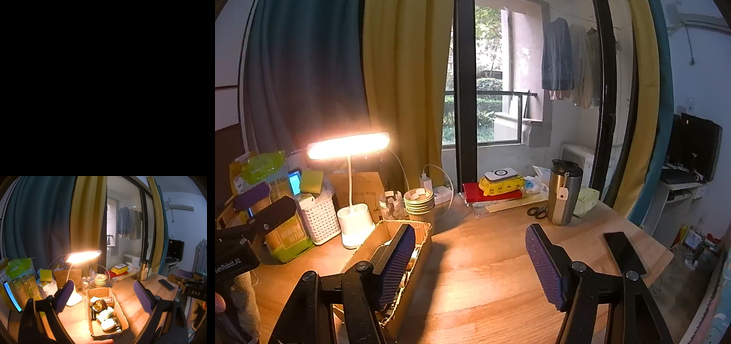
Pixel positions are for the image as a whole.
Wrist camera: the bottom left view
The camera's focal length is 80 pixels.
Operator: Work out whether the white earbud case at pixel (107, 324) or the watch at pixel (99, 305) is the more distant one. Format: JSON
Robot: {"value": "watch"}
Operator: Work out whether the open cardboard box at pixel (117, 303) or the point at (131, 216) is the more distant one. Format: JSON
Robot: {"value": "point at (131, 216)"}
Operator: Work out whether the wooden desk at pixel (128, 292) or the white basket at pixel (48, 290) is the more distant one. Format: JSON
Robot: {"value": "wooden desk"}
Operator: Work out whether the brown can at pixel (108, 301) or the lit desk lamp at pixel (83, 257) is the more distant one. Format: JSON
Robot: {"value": "brown can"}
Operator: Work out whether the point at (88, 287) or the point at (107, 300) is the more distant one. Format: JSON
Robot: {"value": "point at (88, 287)"}
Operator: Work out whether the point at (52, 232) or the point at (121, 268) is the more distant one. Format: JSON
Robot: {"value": "point at (121, 268)"}
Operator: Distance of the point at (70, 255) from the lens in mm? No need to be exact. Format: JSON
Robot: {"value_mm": 203}
